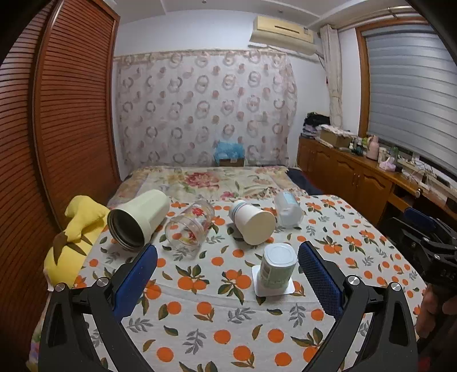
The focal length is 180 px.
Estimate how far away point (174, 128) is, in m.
1.986
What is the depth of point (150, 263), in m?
0.098
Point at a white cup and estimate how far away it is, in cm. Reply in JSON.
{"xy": [253, 222], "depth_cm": 30.1}
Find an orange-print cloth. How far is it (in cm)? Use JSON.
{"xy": [217, 323], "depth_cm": 18.4}
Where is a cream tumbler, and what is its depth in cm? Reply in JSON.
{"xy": [139, 217], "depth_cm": 26.9}
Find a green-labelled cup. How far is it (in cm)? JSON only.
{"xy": [278, 265], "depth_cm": 20.5}
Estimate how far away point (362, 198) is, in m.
1.211
